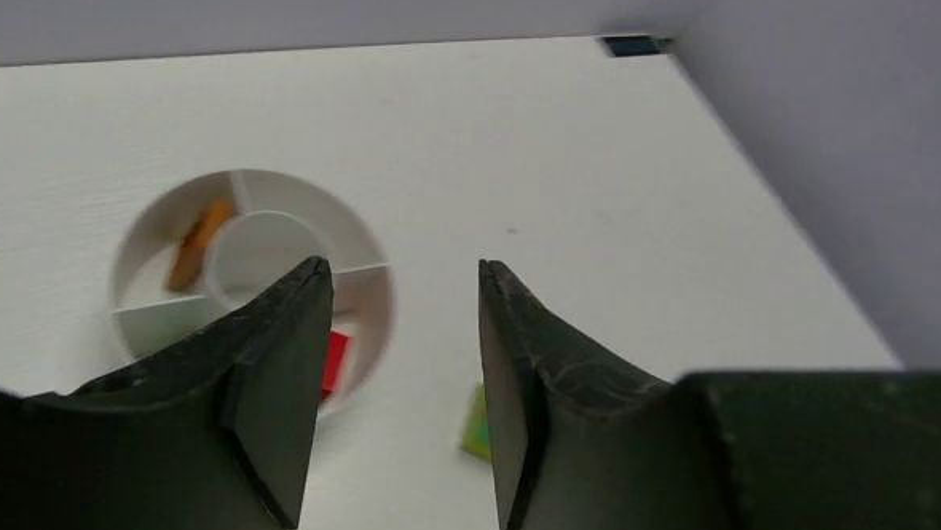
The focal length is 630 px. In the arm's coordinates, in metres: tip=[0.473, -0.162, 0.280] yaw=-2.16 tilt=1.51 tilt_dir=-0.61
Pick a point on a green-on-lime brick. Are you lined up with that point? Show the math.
Green-on-lime brick: pixel (471, 442)
Going straight down, the gripper lands at: (240, 488)
Offset right in the image ≈ 0.142 m
Offset up in the image ≈ 0.037 m
Image right, in the arm's axes = (cos(yaw), sin(yaw)) = (cos(-2.16), sin(-2.16)) = (-0.556, -0.831)
Image up, in the arm's axes = (-sin(yaw), cos(yaw)) = (0.831, -0.556)
Move = offset right · image right + offset up · image up = 0.142 · (-0.556, -0.831) + 0.037 · (0.831, -0.556) = (-0.048, -0.139) m
Goal = tip + move = (0.473, -0.162) + (-0.048, -0.139) = (0.425, -0.301) m
Distance to move = √((-0.048)² + (-0.139)²) = 0.147 m
Lined up (within 0.02 m)? 0.147 ≥ 0.02, so no
